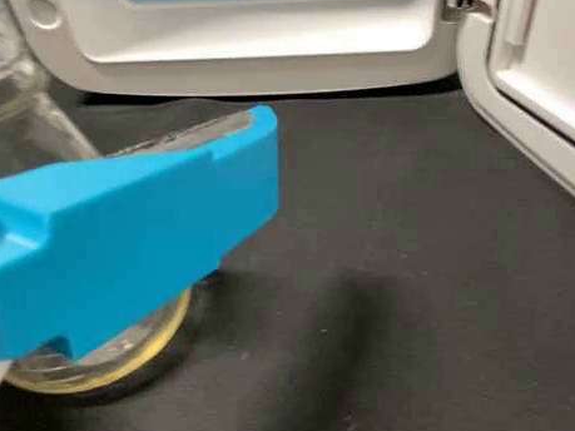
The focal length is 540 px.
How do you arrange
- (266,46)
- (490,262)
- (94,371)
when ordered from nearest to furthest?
(94,371)
(490,262)
(266,46)

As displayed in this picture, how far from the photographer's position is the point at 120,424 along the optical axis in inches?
7.72

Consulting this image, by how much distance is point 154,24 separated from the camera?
37.0 centimetres

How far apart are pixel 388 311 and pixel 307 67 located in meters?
0.170

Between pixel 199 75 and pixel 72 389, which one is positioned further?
pixel 199 75

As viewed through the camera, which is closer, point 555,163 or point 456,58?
point 555,163

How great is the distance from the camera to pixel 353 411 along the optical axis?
191 mm

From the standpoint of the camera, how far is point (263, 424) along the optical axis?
191mm

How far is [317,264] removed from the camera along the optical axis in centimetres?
24.0

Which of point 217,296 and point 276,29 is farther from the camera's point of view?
point 276,29

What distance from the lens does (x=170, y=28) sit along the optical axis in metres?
0.364

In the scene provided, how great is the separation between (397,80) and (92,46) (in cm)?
18.8

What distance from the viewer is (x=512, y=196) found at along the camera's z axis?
259mm

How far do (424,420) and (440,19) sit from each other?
0.218m

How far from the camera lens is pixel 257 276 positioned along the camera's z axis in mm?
239

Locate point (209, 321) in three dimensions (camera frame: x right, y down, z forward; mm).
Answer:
(-32, 43, 224)

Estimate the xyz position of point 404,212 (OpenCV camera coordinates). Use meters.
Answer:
(0.055, -0.002, 0.258)

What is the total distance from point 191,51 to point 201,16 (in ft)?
0.160

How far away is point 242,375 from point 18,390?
8.6cm

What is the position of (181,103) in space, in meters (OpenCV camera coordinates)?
(-0.068, -0.071, 0.348)

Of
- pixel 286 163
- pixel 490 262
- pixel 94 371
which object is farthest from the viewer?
pixel 286 163

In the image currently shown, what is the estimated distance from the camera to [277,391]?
7.83 inches

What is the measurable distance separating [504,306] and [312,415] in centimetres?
8.7
